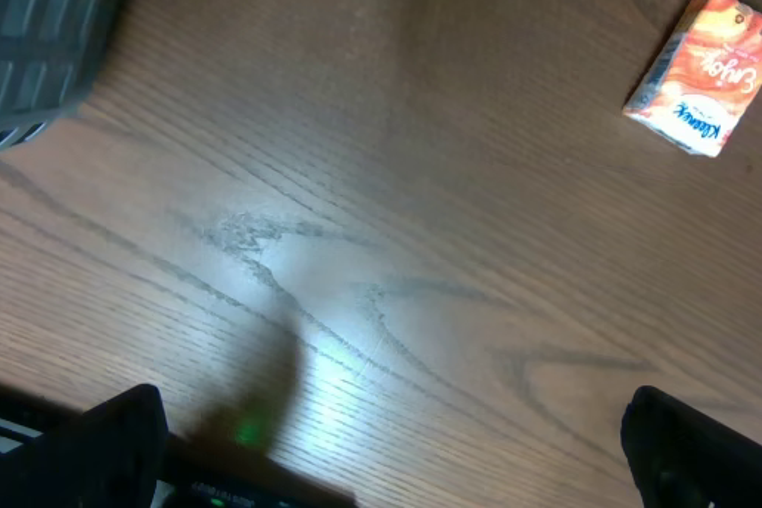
I'd like to know the vertical offset, gripper frame, from my fingers' line to the orange box @ 725,47. [metres] Answer in a sentence.
The up/down offset of the orange box @ 725,47 from the tool axis, in the tool frame, is 0.054 m up.
Ignoring left-right and up-down, how far ahead of the fingers along the gripper's axis is the orange box @ 725,47, in metres? Answer in a sentence.
To be level with the orange box @ 725,47, the gripper must still advance 0.201 m.
Tell me if the orange box @ 725,47 is further right than the fingers. Answer yes or no.
yes
